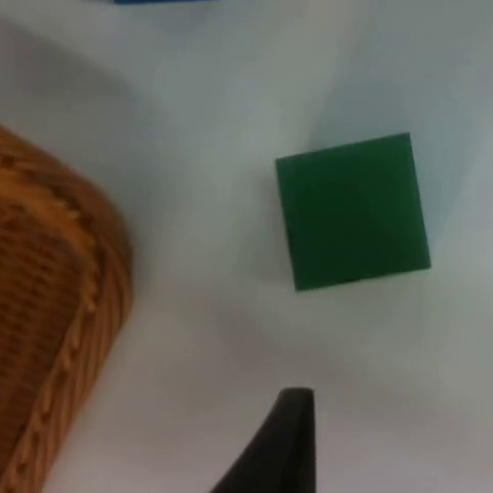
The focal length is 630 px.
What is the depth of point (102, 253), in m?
0.214
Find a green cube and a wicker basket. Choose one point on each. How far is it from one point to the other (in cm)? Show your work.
Green cube: at (351, 204), depth ≈ 22.4 cm
Wicker basket: at (54, 370), depth ≈ 21.7 cm
Offset across the image ≈ 11.7 cm
Depth offset = 22.4 - 21.7 = 0.7 cm
Distance = √(offset across the image² + depth offset²) = √(11.7² + 0.7²) = 11.7 cm
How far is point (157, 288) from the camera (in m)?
0.281
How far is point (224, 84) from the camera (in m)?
0.278
